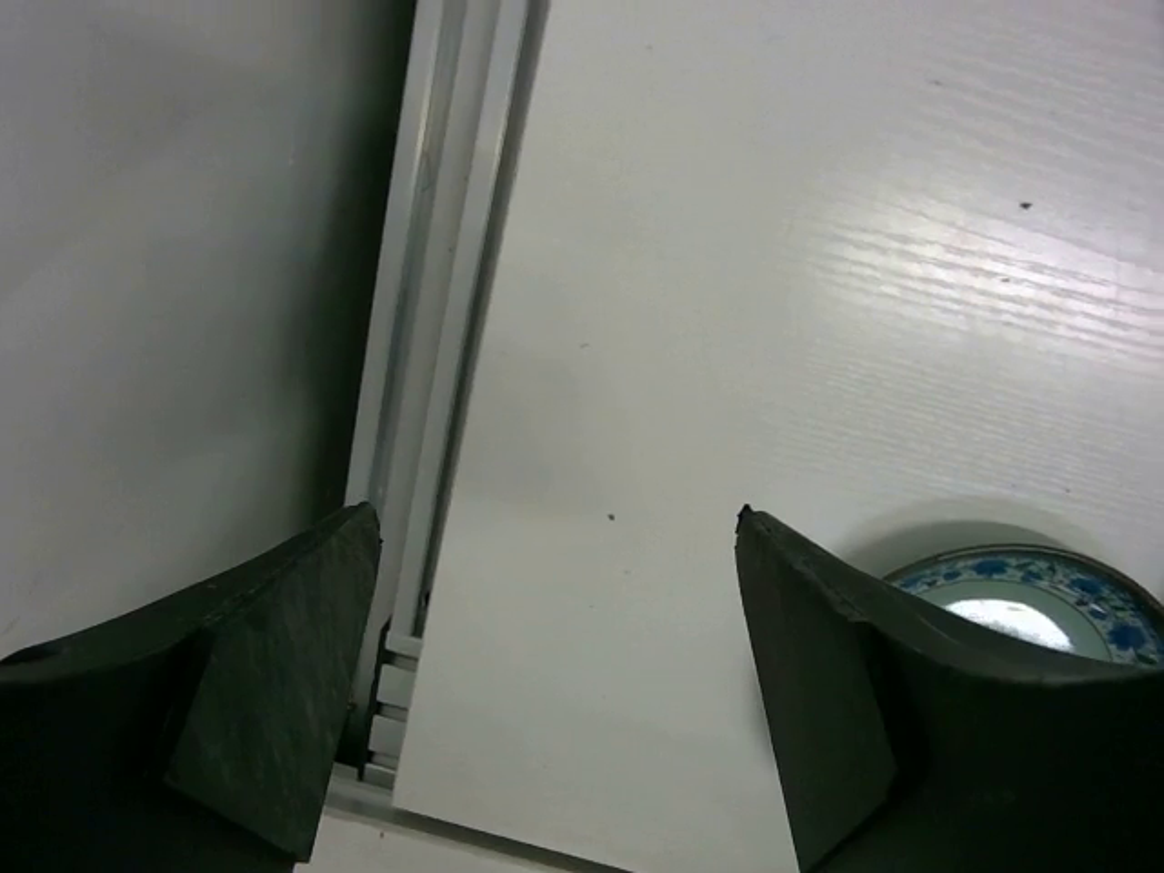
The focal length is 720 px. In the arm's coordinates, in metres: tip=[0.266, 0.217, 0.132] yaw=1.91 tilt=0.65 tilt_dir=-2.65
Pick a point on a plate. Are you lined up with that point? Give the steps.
Plate: pixel (1052, 599)
Where the gripper would land if lowered straight down: (605, 413)
Error right in the image ≈ 0.170 m
Error up in the image ≈ -0.069 m
Image right, in the arm's axes = (cos(yaw), sin(yaw)) = (cos(1.91), sin(1.91)) = (-0.333, 0.943)
Image up, in the arm's axes = (-sin(yaw), cos(yaw)) = (-0.943, -0.333)
Move = error right × image right + error up × image up = 0.170 × (-0.333, 0.943) + (-0.069) × (-0.943, -0.333) = (0.008, 0.183) m
Target = tip + move = (0.266, 0.217) + (0.008, 0.183) = (0.274, 0.400) m
Distance to move = √(0.008² + 0.183²) = 0.183 m
Lined up (within 0.02 m)? 0.183 ≥ 0.02, so no
